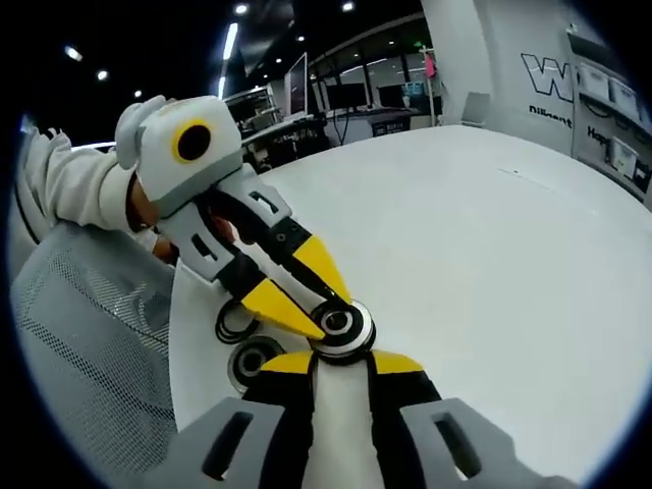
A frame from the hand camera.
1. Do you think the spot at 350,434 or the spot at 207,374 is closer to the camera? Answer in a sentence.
Between the spot at 207,374 and the spot at 350,434, the nearer to the camera turns out to be the spot at 350,434.
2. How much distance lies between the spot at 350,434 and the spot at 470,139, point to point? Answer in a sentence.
The distance of the spot at 350,434 from the spot at 470,139 is about 79.4 centimetres.
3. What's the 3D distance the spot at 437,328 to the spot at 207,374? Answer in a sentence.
The spot at 437,328 and the spot at 207,374 sit about 17.2 centimetres from each other.
